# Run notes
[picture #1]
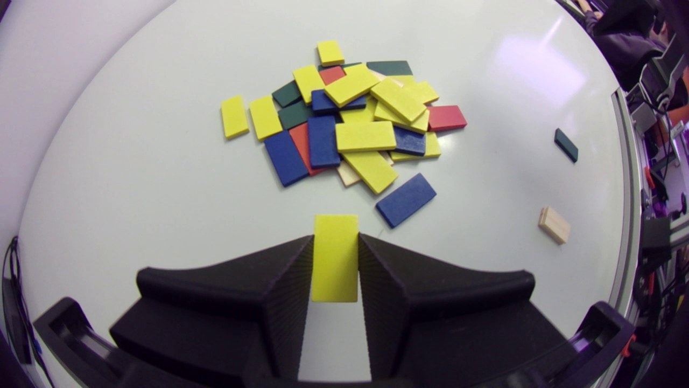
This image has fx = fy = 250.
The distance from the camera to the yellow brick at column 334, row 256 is 13 cm.
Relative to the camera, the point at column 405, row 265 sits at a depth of 7 cm.
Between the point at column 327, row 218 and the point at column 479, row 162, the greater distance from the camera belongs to the point at column 479, row 162.
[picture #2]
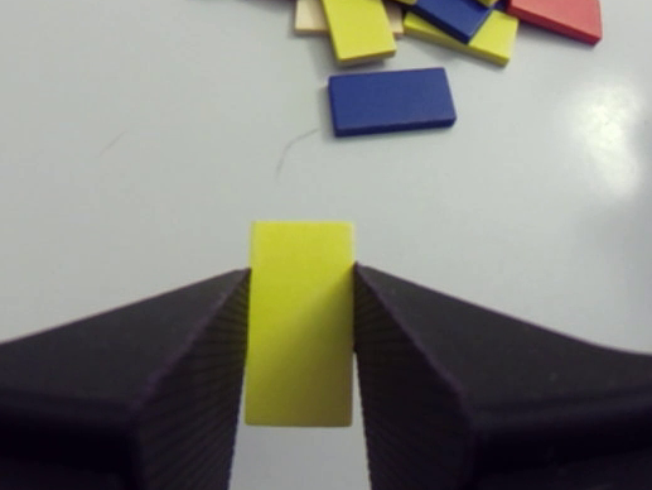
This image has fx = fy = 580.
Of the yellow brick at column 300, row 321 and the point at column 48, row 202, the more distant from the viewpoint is the point at column 48, row 202.
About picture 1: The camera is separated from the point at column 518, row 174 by 18 cm.
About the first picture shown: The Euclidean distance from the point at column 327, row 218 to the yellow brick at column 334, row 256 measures 2 cm.
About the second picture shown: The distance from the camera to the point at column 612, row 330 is 17 cm.
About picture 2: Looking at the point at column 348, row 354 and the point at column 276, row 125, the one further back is the point at column 276, row 125.
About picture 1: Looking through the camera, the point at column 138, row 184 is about 18 cm away.
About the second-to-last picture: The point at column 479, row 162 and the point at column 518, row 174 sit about 5 cm from each other.
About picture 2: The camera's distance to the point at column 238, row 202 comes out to 19 cm.
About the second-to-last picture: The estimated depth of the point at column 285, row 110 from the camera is 20 cm.
